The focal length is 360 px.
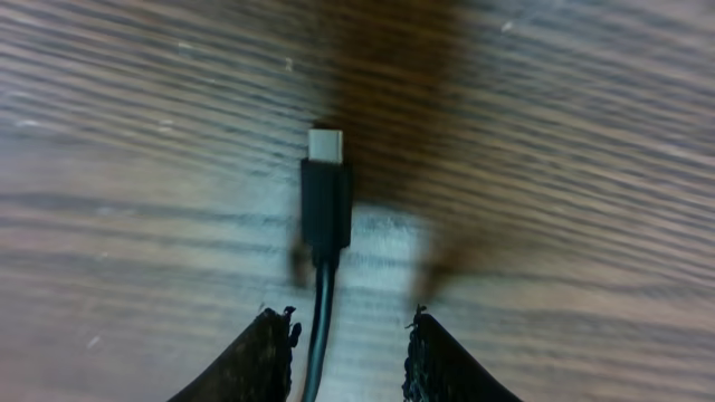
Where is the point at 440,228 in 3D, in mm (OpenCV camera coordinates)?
(21, 7, 90)

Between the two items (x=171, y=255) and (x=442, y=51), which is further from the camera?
(x=171, y=255)

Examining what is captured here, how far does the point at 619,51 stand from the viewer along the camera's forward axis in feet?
0.22

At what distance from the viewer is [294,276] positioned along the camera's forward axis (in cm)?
10.4

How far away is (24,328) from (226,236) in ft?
0.32

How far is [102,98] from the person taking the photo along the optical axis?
83mm

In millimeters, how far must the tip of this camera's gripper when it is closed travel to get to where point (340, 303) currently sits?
14

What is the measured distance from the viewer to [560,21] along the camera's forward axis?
6.6 cm

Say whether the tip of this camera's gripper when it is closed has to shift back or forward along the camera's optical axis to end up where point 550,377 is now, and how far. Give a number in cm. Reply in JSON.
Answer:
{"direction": "forward", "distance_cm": 1.9}

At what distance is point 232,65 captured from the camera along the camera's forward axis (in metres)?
0.08

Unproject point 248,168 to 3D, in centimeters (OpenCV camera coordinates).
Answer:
(-2.6, -0.8, 8.8)

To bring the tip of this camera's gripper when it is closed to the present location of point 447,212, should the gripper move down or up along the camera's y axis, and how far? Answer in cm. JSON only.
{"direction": "up", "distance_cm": 3.2}

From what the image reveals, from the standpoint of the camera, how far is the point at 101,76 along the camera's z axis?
0.08m

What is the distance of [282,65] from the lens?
75 millimetres

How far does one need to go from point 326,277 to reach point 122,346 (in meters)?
0.09

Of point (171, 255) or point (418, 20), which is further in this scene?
point (171, 255)

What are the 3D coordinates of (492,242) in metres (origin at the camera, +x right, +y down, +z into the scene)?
(0.035, 0.011, 0.091)

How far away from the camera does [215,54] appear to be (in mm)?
75

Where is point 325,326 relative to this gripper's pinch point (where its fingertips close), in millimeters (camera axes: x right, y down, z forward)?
(-8, 3, 13)

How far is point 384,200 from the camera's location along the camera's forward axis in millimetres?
88

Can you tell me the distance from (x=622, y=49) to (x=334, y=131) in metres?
0.06

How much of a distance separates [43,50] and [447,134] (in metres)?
0.09

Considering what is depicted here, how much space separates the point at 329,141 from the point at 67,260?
94mm

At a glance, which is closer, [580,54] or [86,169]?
[580,54]

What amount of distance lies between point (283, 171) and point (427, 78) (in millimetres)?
39
